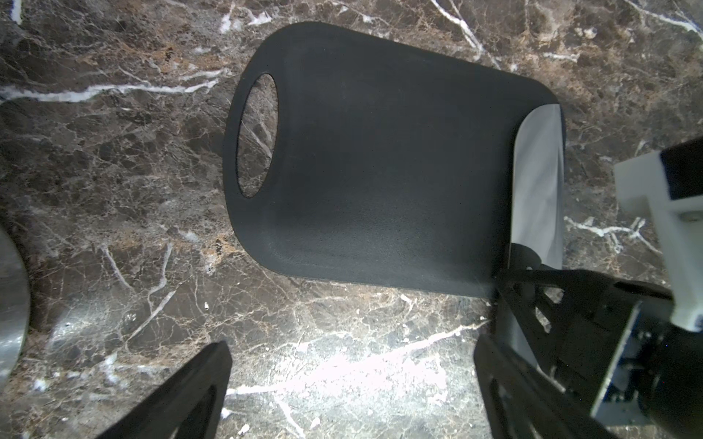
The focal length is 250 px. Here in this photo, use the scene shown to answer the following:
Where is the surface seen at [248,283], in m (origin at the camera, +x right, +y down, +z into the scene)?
(-0.079, 0.052, 0.197)

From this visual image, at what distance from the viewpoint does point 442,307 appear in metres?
0.222

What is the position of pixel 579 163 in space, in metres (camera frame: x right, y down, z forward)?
(0.242, -0.049, 0.255)

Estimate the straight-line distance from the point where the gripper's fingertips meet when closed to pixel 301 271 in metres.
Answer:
0.115

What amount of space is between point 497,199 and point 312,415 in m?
0.241

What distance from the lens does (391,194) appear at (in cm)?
21.9

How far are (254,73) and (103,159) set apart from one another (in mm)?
131

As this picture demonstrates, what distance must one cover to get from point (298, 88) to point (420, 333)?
0.228m

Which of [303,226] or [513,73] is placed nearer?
[303,226]

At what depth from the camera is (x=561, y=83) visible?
0.259 meters

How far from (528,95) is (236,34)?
0.282m

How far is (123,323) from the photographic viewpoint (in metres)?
0.182

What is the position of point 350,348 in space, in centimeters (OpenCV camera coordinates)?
(0.3, 10.6, 20.7)

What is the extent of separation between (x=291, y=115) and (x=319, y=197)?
0.070m

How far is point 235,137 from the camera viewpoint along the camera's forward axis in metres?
0.203

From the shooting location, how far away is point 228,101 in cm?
20.5

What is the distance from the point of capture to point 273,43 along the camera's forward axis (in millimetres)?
213

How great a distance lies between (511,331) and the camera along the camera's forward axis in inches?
8.52

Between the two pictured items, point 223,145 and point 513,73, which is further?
point 513,73

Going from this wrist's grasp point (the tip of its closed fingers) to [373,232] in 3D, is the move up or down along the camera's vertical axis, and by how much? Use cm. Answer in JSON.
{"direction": "up", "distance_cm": 3.6}

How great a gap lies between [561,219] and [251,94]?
0.308m

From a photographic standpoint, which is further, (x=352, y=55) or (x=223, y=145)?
(x=352, y=55)

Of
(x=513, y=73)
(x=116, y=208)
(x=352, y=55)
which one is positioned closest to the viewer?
(x=116, y=208)

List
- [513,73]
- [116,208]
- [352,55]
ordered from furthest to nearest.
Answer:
[513,73], [352,55], [116,208]

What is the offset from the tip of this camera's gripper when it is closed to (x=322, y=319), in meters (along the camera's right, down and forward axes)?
(-0.021, 0.031, 0.109)

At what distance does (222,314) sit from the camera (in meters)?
0.193

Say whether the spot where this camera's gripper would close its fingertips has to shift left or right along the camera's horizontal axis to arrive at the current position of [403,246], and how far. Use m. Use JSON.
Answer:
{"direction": "right", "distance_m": 0.050}
